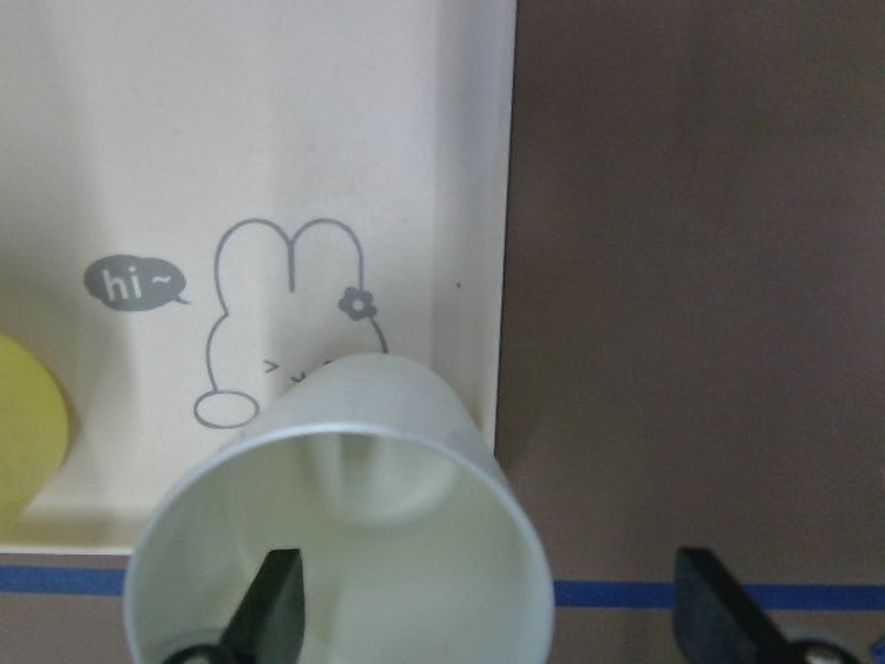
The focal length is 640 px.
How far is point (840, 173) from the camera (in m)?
0.18
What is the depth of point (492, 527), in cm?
16.2
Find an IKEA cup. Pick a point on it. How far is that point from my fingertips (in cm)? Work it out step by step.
Where the fingertips would meet: at (495, 564), depth ≈ 16.0 cm
IKEA cup: at (367, 471), depth ≈ 19.9 cm
Forward = object depth - fingertip depth = 19.9 - 16.0 = 3.9 cm
Right of the fingertips ≈ -3.7 cm
Down from the fingertips ≈ -1.5 cm
Total distance = sqrt(forward^2 + right^2 + down^2) = sqrt(3.9^2 + (-3.7)^2 + (-1.5)^2) = 5.6 cm
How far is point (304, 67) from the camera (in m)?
0.17
